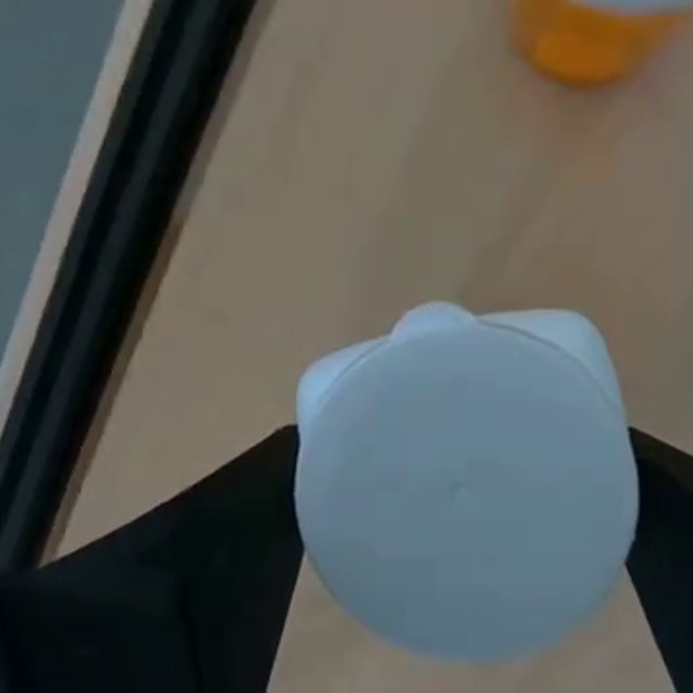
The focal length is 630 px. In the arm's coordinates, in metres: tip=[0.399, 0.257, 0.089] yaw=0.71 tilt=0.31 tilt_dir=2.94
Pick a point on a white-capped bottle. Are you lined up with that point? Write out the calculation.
White-capped bottle: at (462, 480)
Going straight down, the gripper lands at: (467, 461)
Error right in the image ≈ 0.003 m
Error up in the image ≈ 0.008 m (measured in the arm's xy plane; from this camera angle, the point appears below the landing spot)
Image right, in the arm's axes = (cos(yaw), sin(yaw)) = (cos(0.71), sin(0.71)) = (0.758, 0.652)
Image up, in the arm's axes = (-sin(yaw), cos(yaw)) = (-0.652, 0.758)
Move = error right × image right + error up × image up = 0.003 × (0.758, 0.652) + 0.008 × (-0.652, 0.758) = (-0.003, 0.008) m
Target = tip + move = (0.399, 0.257) + (-0.003, 0.008) = (0.396, 0.265) m
Length of the move = √((-0.003)² + 0.008²) = 0.009 m
Lined up (within 0.02 m)? 0.009 < 0.02, so yes
